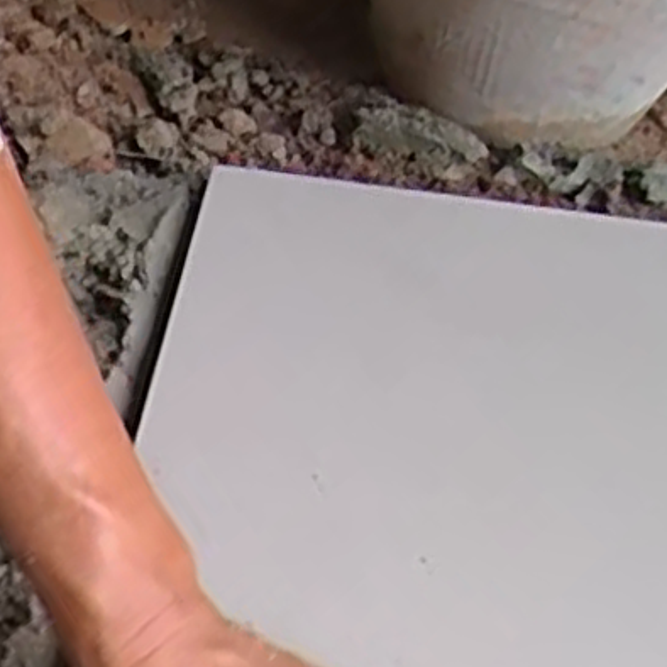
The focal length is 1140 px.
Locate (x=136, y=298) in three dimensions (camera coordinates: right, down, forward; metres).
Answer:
(-0.104, -0.018, 0.597)

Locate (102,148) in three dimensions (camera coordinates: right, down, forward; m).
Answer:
(-0.144, -0.116, 0.701)

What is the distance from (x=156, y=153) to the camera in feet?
2.274

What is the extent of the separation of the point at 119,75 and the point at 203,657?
473 mm

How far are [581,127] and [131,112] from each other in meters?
0.289

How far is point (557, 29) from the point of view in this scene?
66.6cm

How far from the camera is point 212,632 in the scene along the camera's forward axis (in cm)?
38.1

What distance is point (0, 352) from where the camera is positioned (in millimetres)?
347

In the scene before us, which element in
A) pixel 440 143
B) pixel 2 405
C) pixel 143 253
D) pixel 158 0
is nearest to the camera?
pixel 2 405

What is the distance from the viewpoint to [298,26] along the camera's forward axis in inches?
31.33

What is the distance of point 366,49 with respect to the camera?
768 millimetres

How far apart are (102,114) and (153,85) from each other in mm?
40

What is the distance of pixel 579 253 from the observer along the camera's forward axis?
632 millimetres

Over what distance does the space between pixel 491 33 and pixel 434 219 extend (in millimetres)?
122

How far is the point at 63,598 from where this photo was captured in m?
0.354

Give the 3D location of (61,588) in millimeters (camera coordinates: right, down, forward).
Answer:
(-84, 78, 354)

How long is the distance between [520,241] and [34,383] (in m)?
0.363

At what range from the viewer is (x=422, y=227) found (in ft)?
2.174

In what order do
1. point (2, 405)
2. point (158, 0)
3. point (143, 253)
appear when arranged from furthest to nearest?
1. point (158, 0)
2. point (143, 253)
3. point (2, 405)

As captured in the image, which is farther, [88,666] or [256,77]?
[256,77]

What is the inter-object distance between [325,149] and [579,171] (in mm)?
161

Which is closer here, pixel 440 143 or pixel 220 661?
pixel 220 661

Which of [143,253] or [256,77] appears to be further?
[256,77]
